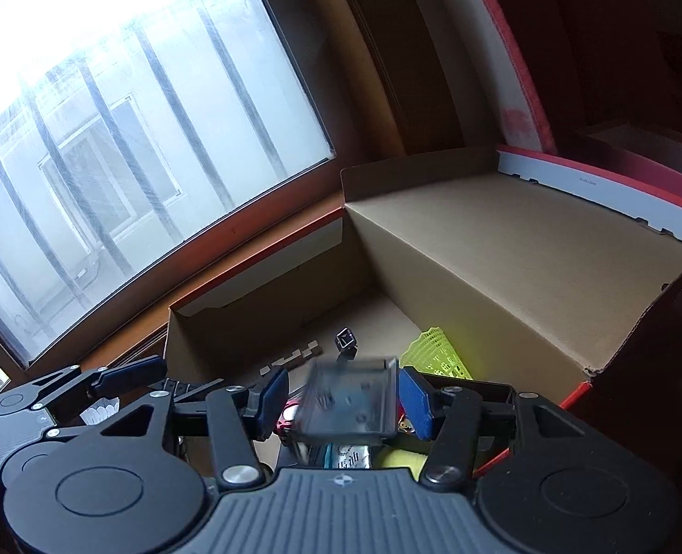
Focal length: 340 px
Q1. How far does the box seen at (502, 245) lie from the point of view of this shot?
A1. 9.5 in

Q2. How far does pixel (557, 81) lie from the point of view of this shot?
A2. 13.0 in

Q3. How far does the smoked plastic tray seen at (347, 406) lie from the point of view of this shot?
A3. 5.1 in

